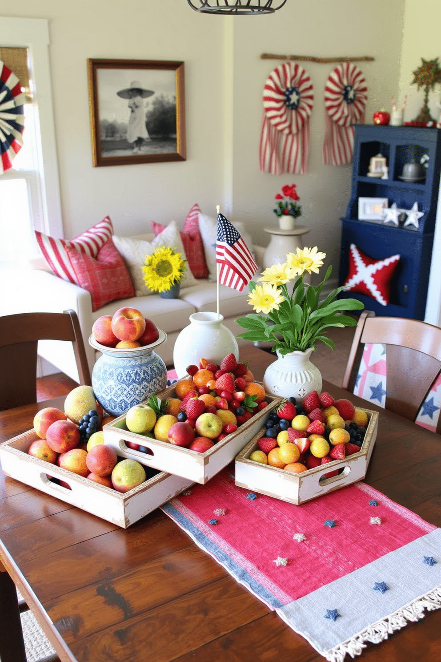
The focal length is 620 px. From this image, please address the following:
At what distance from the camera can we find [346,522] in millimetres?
1354

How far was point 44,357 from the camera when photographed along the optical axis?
391cm

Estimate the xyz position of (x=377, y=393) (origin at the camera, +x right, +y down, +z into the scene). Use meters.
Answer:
(0.67, 0.27, 2.66)

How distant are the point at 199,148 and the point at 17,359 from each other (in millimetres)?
3053

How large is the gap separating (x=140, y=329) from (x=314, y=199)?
406 cm

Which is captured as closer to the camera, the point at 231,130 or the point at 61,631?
the point at 61,631

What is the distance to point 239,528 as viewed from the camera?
1330 millimetres

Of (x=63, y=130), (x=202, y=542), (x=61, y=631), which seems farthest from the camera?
(x=63, y=130)

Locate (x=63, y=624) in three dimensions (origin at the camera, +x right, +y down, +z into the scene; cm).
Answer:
(-27, 51, 108)

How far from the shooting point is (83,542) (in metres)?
1.29

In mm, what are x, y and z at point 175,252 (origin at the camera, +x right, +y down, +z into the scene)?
(-302, -525, 4141)

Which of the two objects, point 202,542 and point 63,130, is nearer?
point 202,542

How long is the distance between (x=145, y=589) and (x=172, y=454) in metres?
0.29

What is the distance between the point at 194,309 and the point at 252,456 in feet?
8.28

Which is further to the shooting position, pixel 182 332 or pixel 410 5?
pixel 410 5

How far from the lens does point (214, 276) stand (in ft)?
14.4

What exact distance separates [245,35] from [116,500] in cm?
413

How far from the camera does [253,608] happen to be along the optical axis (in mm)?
1121

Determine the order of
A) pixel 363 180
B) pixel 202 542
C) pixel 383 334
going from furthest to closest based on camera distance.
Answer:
pixel 363 180 → pixel 383 334 → pixel 202 542

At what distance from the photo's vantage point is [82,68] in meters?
3.96

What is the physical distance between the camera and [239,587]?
1.17 metres

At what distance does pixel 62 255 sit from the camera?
3.68 metres

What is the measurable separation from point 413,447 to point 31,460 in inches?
38.7
